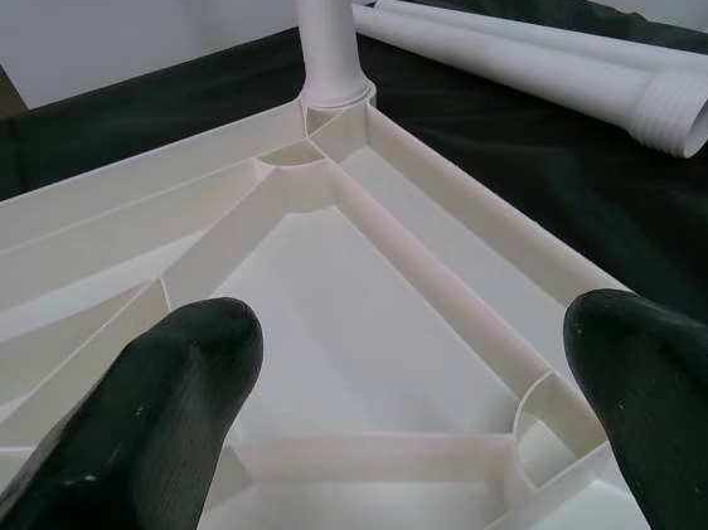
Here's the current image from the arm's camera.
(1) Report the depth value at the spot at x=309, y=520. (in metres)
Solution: 0.178 m
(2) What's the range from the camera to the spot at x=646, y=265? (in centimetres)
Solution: 24.6 cm
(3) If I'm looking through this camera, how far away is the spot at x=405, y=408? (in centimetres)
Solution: 20.8 cm
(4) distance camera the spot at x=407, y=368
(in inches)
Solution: 8.9 in
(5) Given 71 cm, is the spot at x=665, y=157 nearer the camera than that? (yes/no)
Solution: Yes
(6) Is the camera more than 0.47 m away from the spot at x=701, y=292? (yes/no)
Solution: No
